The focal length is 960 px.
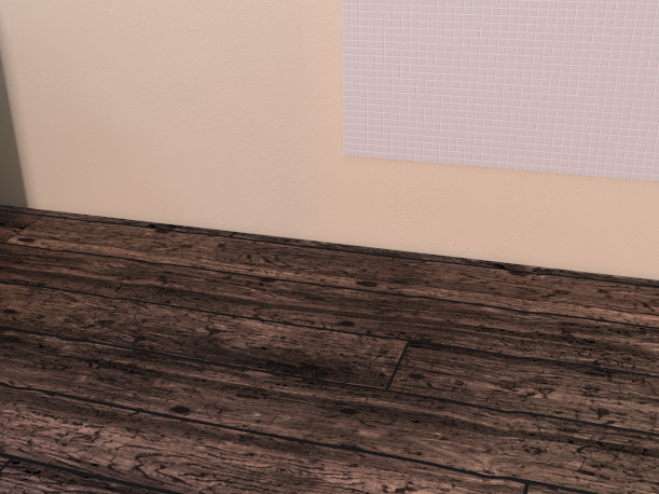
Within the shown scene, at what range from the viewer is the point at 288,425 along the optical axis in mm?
1860

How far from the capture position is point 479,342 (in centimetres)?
214

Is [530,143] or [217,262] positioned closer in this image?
[530,143]

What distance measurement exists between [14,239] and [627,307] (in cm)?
164

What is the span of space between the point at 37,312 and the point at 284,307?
60 cm

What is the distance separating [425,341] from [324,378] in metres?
0.27

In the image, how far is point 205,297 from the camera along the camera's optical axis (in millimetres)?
2338

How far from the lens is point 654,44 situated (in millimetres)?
2144

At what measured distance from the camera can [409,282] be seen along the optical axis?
241 cm

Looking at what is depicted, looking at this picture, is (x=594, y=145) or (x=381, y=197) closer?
(x=594, y=145)

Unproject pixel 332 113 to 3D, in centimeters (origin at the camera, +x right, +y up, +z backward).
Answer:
(1, 34, -244)

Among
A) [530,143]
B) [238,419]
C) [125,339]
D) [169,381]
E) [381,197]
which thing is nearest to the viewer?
[238,419]

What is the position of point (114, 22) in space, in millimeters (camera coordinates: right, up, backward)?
(-571, 599, -2502)

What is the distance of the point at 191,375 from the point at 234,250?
0.62 meters

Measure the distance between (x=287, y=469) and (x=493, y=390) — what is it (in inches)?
18.8

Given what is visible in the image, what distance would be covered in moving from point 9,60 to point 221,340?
1.11 metres

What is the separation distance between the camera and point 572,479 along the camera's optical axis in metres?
1.72

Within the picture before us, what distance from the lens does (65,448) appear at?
1.79 meters

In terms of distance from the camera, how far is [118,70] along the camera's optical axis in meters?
2.56

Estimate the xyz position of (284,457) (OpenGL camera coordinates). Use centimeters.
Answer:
(-8, -39, -177)

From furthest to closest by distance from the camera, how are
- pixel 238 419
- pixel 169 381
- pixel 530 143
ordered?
pixel 530 143
pixel 169 381
pixel 238 419

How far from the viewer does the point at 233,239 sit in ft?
8.69

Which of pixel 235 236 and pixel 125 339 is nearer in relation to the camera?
pixel 125 339
